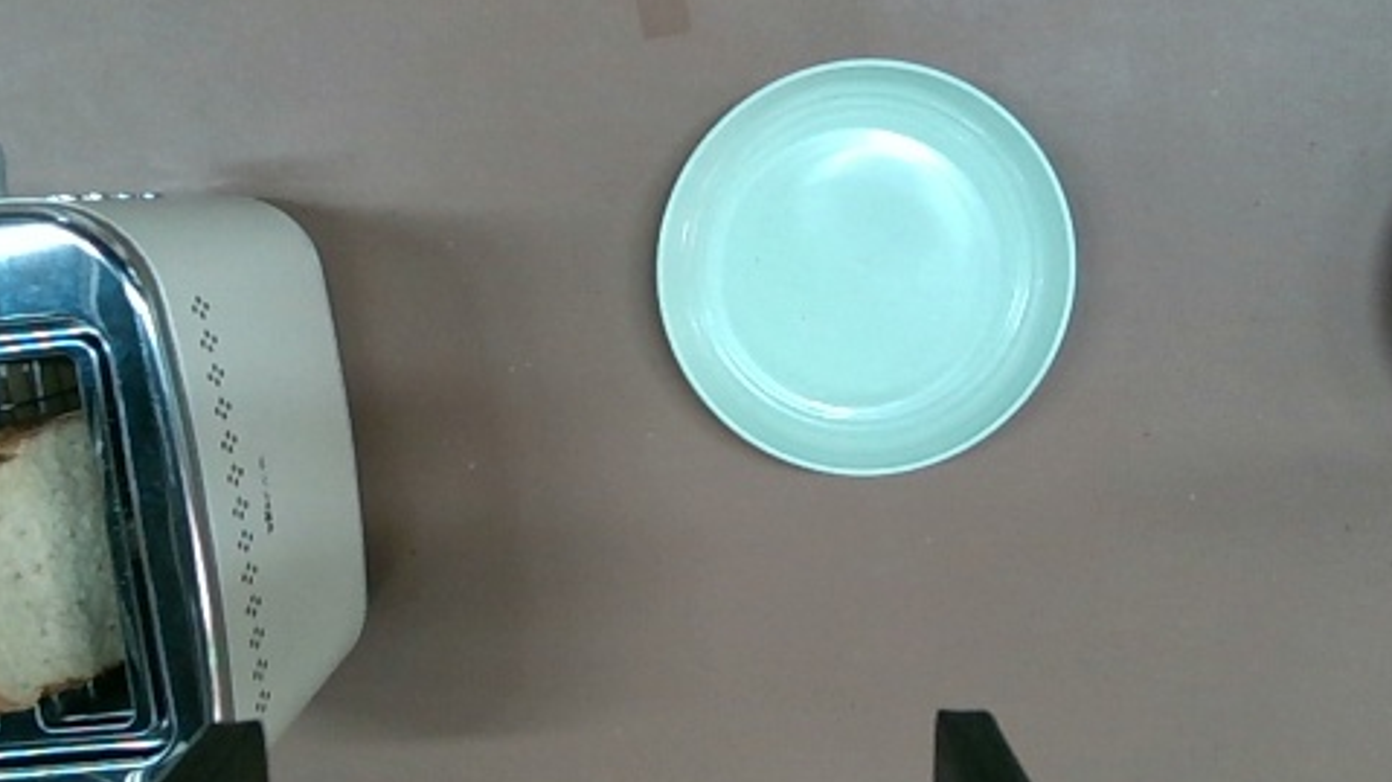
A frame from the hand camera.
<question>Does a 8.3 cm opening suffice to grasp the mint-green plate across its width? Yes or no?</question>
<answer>No</answer>
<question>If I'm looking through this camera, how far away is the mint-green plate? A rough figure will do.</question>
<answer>Maybe 55 cm.</answer>
